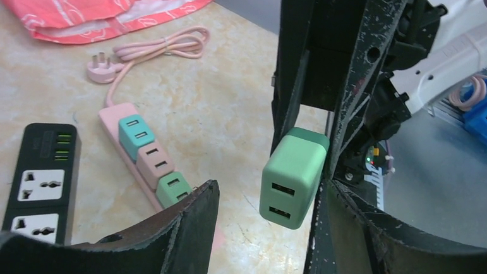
Against the green USB charger plug, in depth from the camera, the black power strip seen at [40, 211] is farther.
Horizontal move in the image needed to bring the green USB charger plug to the black power strip: left.
Along the image's vertical axis, the black power strip is displaced from the green USB charger plug in this direction: down.
